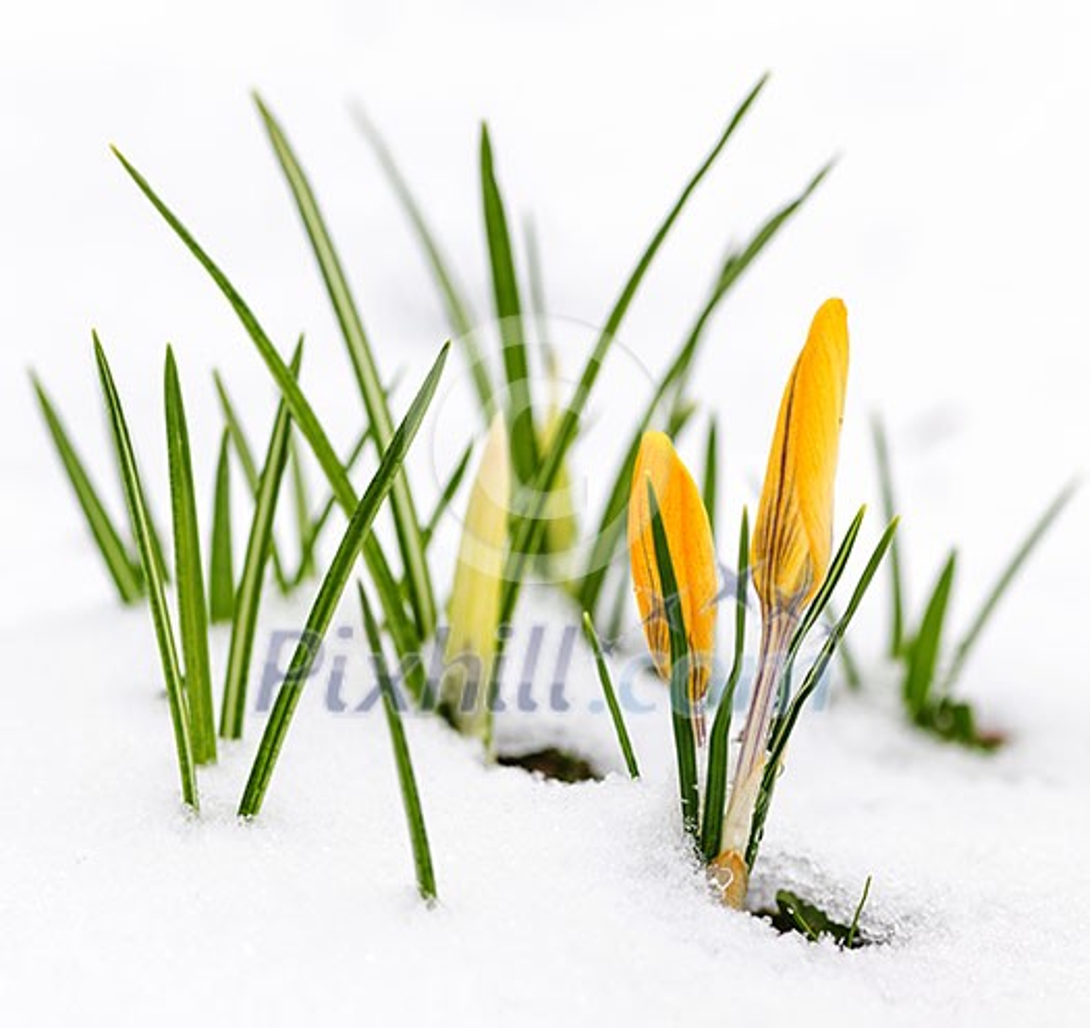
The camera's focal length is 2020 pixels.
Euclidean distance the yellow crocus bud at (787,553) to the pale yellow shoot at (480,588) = 8 cm
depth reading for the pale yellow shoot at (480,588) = 32 cm
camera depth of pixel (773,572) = 26 cm
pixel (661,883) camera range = 27 cm
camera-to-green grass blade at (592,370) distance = 33 cm
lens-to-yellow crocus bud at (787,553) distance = 26 cm
